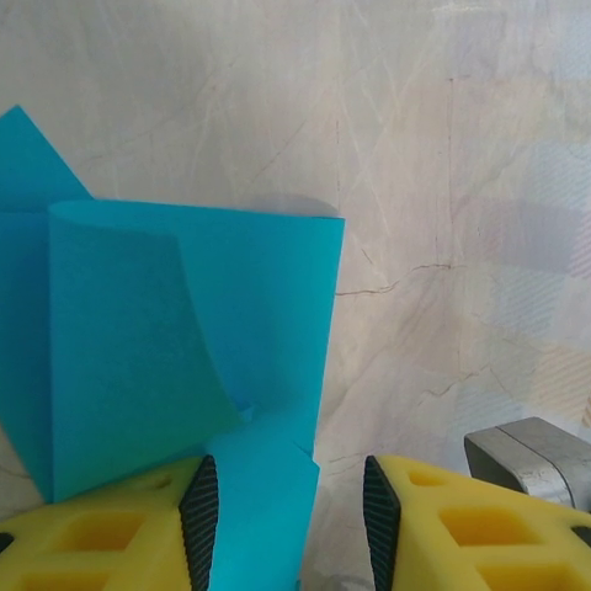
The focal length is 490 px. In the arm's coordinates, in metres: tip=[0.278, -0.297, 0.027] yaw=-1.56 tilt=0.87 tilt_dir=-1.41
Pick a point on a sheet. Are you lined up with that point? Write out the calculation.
Sheet: at (181, 331)
Spot straight below the gripper: (240, 452)
Offset right in the picture ≈ -0.012 m
Offset up in the picture ≈ 0.031 m
Picture right, in the arm's axes = (cos(yaw), sin(yaw)) = (cos(-1.56), sin(-1.56)) = (0.011, -1.000)
Picture up, in the arm's axes = (-sin(yaw), cos(yaw)) = (1.000, 0.011)
Move = offset right × picture right + offset up × picture up = -0.012 × (0.011, -1.000) + 0.031 × (1.000, 0.011) = (0.031, 0.012) m
New position = tip + move = (0.278, -0.297) + (0.031, 0.012) = (0.309, -0.285) m
Distance to move = √(0.031² + 0.012²) = 0.033 m
Lined up (within 0.02 m)? 0.033 ≥ 0.02, so no
